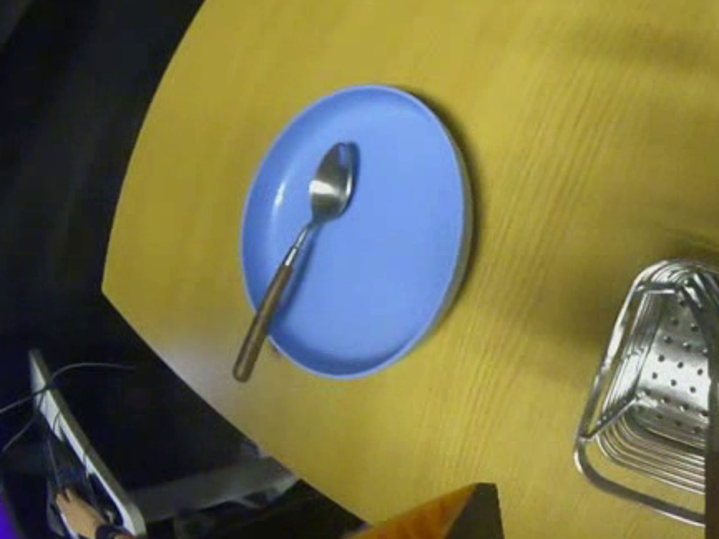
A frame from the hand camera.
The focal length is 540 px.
Question: which is nearer, the point at 269,491 or the blue plate at 394,269
Answer: the blue plate at 394,269

Question: Looking at this photo, is the spoon at 331,188 farther from the camera than the point at 573,92?
Answer: yep

Question: Camera distance of the point at 444,377? Round it.
Answer: 33 centimetres

Question: For this image, is the camera closer to the point at 650,483 or not, when compared with the point at 432,194?
Answer: yep

